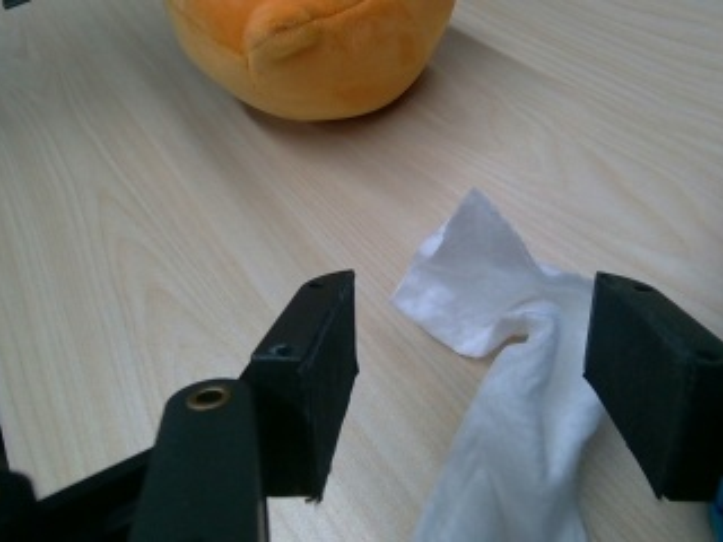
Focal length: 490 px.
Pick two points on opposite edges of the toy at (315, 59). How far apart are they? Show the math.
Real size ≈ 10.5 cm
Edge pixels: (193, 59), (428, 59)
Size in the image = 428 - 193 = 235 px
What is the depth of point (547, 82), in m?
0.254
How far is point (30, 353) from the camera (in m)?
0.205
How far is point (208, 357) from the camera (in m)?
0.190
